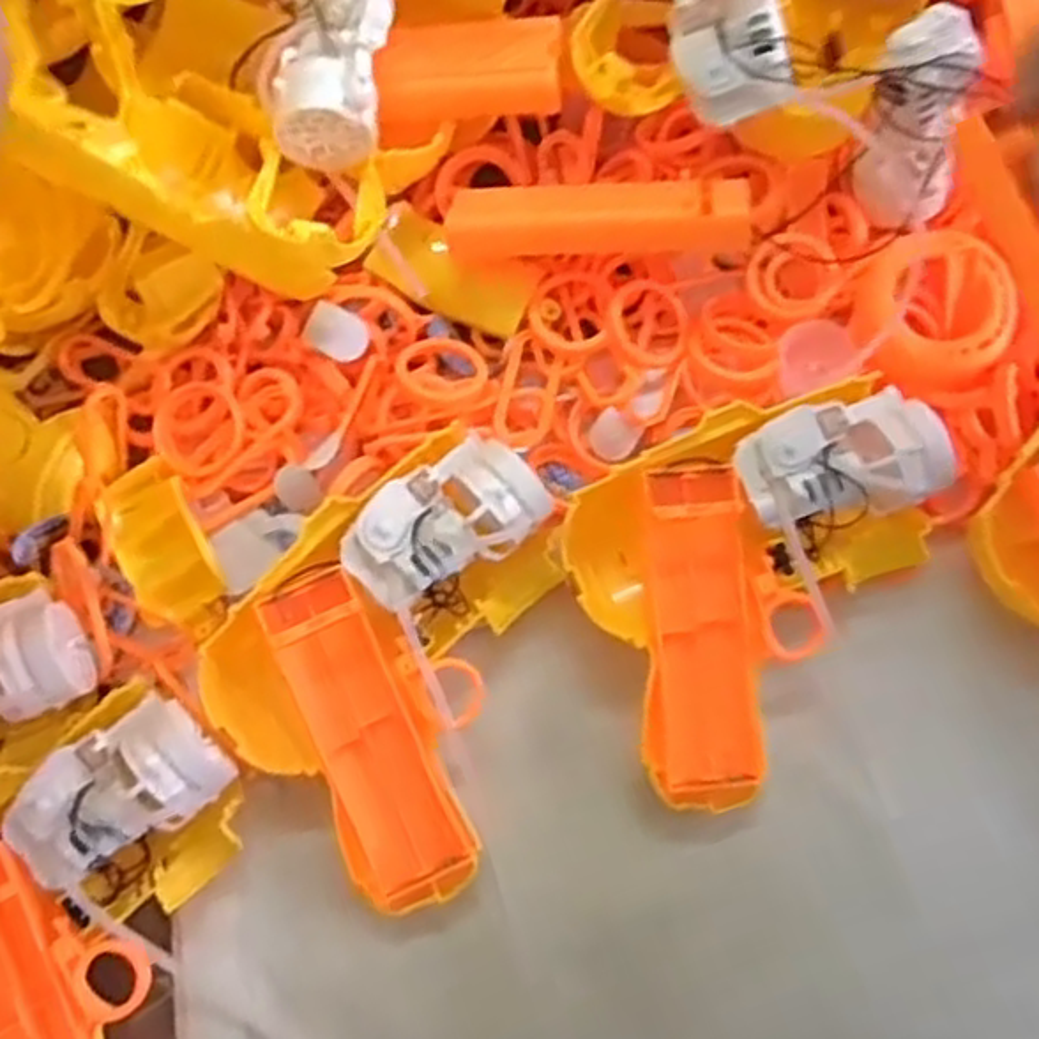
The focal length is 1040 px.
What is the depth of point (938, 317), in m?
0.372
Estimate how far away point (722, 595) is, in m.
0.339
